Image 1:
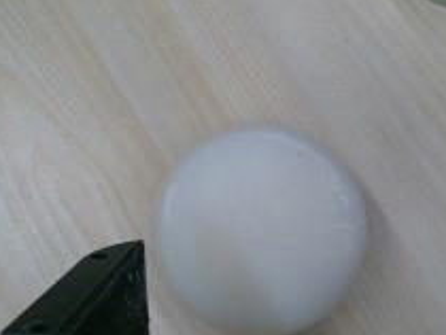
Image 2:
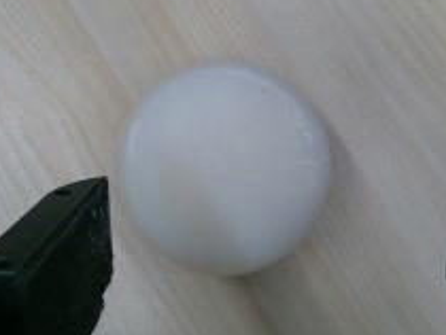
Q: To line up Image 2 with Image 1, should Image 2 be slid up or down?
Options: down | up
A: down
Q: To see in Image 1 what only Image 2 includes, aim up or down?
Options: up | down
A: down
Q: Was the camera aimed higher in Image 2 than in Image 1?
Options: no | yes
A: no
